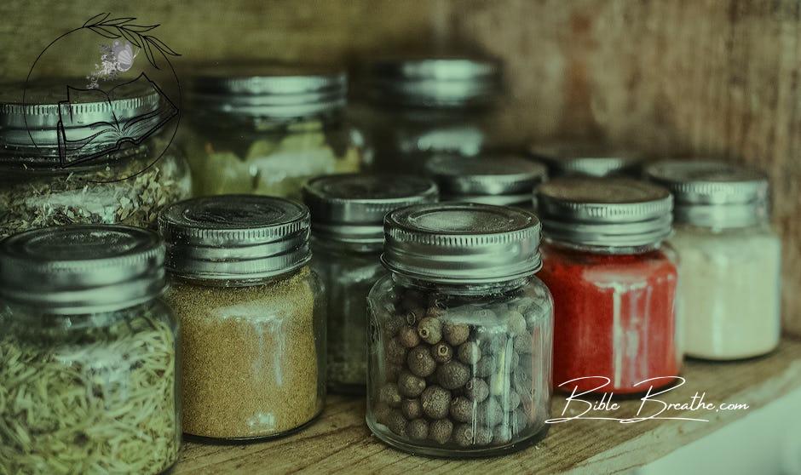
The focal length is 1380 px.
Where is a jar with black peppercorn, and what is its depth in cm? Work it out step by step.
Pixel: (460, 333)
Edge pixels: (457, 455), (463, 203)
Apparent span = √((463 - 457)² + (455 - 203)²) = 252 px
True span ≈ 7.3 cm
Depth = focal length × true span / apparent span = 1380 × 7.3 / 252 = 40.0 cm
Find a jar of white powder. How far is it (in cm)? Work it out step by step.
Pixel: (723, 258)
Edge pixels: (706, 161), (742, 357)
Apparent span = √((742 - 706)² + (357 - 161)²) = 199 px
True span ≈ 6.8 cm
Depth = focal length × true span / apparent span = 1380 × 6.8 / 199 = 47.2 cm
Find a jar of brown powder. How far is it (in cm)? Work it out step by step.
Pixel: (245, 314)
Edge pixels: (230, 195), (261, 437)
Apparent span = √((261 - 230)² + (437 - 195)²) = 244 px
True span ≈ 7.1 cm
Depth = focal length × true span / apparent span = 1380 × 7.1 / 244 = 40.2 cm
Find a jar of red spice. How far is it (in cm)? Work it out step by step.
Pixel: (609, 283)
Edge pixels: (597, 178), (623, 392)
Apparent span = √((623 - 597)² + (392 - 178)²) = 216 px
True span ≈ 6.9 cm
Depth = focal length × true span / apparent span = 1380 × 6.9 / 216 = 44.1 cm
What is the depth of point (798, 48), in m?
0.481
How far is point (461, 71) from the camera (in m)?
0.527
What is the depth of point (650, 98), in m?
0.527
